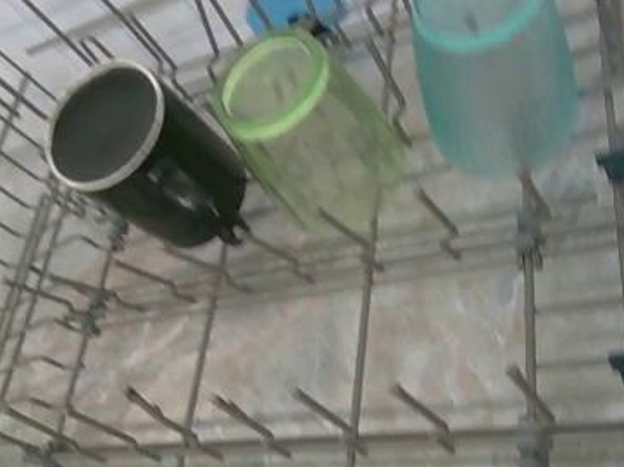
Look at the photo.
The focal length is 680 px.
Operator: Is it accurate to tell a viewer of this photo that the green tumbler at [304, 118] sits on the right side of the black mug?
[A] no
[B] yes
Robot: B
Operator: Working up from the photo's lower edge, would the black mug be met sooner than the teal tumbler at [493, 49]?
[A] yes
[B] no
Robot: A
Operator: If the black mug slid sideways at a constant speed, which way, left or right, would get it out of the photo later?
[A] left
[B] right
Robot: B
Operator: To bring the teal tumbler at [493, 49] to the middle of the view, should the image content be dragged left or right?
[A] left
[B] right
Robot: A
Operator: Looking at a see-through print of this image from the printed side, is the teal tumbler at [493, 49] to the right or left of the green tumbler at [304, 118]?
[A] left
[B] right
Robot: B
